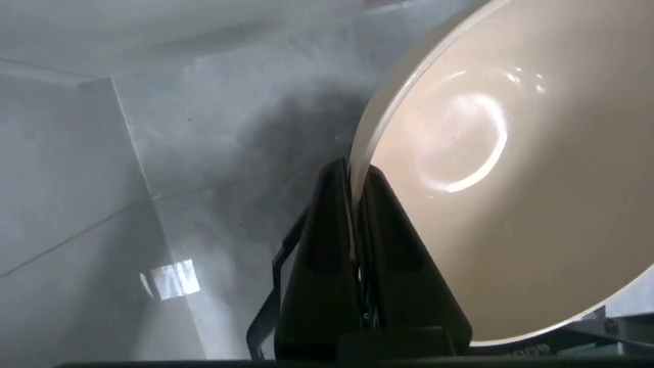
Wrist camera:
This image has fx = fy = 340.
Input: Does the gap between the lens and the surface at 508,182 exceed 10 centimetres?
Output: yes
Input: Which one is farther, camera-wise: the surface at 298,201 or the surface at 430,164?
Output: the surface at 298,201
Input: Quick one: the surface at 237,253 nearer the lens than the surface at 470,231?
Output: no
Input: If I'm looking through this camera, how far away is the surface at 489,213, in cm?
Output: ~17.4 centimetres
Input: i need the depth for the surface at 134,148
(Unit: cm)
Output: ~60.9 centimetres
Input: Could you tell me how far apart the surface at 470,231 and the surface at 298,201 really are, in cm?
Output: ~51.6 centimetres
